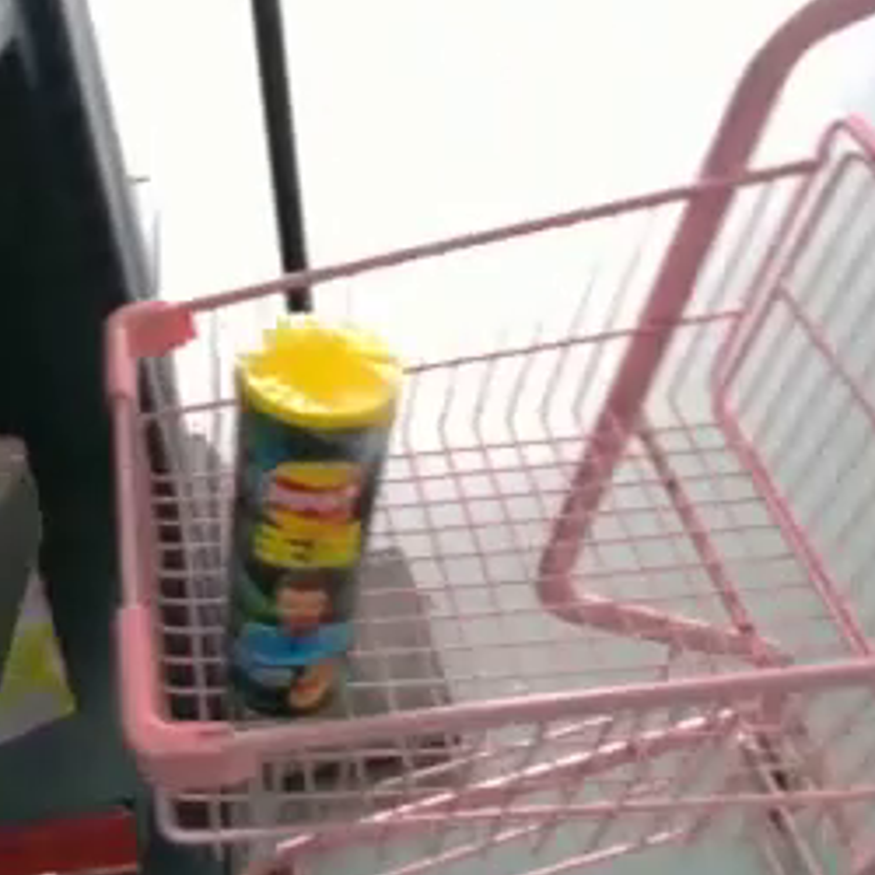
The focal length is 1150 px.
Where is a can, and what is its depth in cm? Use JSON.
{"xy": [306, 512], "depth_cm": 49.1}
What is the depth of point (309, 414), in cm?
45.0
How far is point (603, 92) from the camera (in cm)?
248.6
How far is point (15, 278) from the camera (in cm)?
74.4
